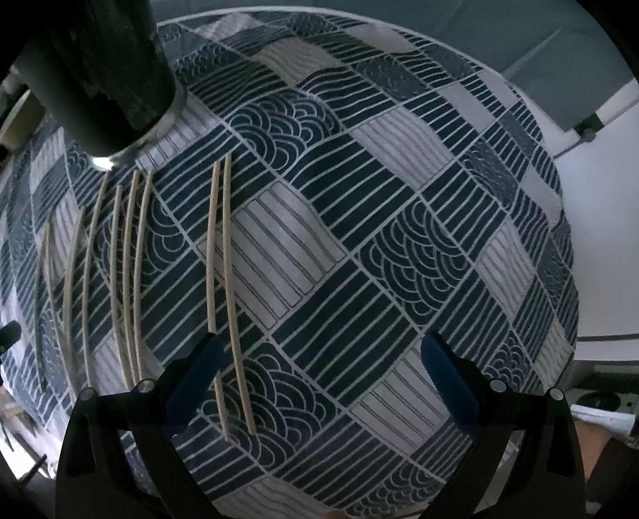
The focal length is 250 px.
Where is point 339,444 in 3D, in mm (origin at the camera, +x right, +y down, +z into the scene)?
(14, 125, 138)

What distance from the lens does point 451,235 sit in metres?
0.175

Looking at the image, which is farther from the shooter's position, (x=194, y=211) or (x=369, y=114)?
(x=369, y=114)

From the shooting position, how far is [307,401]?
14.1 centimetres

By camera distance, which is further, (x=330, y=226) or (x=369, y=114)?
(x=369, y=114)

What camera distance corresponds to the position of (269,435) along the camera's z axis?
133 millimetres

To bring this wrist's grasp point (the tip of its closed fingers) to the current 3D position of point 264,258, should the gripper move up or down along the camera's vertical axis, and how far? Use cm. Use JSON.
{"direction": "up", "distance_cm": 4.1}

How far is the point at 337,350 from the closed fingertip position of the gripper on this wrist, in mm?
28

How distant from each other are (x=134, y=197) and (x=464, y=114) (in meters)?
0.341

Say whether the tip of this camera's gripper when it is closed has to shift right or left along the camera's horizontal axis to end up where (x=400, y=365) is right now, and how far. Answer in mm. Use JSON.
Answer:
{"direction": "right", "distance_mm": 55}

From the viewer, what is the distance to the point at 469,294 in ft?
0.556

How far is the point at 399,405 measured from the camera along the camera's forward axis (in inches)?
5.83

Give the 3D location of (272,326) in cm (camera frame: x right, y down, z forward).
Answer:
(-2.8, 3.8, 14.7)

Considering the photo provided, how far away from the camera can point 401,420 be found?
14.6 cm

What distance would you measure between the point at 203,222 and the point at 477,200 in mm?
227

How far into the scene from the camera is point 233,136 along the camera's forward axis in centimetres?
16.3

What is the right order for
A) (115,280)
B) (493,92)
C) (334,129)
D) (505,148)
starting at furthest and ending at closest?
1. (493,92)
2. (505,148)
3. (334,129)
4. (115,280)

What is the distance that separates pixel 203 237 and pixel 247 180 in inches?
1.97

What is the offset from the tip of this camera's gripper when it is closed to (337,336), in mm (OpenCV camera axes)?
(11, 8, 21)

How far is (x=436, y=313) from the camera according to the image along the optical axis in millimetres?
163

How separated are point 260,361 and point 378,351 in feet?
0.250

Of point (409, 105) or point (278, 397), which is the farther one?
point (409, 105)

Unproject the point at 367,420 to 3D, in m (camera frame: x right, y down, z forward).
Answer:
(0.033, 0.108, 0.143)

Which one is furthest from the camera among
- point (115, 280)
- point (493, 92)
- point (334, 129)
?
point (493, 92)

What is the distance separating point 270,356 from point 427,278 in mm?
121

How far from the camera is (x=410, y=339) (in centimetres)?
15.7

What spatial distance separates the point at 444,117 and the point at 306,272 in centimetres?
21.9
